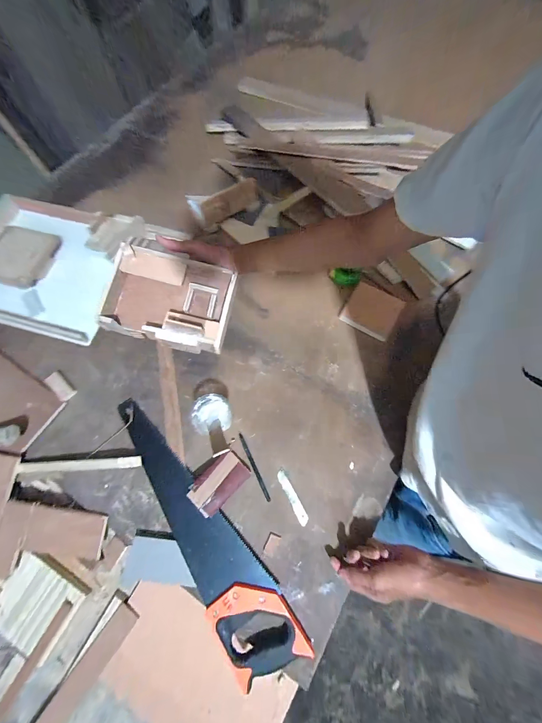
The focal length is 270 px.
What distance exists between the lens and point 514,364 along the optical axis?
0.220 m

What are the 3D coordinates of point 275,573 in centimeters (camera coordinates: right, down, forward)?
(0.7, 36.7, 46.0)

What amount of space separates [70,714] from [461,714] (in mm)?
1442

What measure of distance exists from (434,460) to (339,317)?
347 mm

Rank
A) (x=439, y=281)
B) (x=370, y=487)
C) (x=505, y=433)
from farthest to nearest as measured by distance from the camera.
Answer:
(x=439, y=281), (x=370, y=487), (x=505, y=433)

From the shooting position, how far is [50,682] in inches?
17.52

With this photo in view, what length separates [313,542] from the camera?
48.4 centimetres

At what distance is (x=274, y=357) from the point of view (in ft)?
1.964

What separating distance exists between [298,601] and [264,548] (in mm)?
99

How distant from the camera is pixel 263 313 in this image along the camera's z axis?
633 mm

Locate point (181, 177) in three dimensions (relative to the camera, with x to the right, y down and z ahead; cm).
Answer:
(-31.1, -63.9, 92.1)

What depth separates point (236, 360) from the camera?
23.39 inches

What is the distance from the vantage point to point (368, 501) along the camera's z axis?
0.495 m

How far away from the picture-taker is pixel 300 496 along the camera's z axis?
1.643ft

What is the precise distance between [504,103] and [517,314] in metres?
0.149

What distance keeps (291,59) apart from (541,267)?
1.457m

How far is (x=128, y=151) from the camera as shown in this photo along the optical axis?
82.7 cm

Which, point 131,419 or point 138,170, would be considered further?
point 138,170

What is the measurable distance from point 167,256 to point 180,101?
36.06 inches

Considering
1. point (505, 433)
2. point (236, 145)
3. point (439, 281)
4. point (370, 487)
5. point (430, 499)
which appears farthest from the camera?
point (236, 145)

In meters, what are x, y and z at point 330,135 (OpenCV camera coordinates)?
(0.171, -0.647, 0.760)

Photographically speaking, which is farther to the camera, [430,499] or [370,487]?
[370,487]
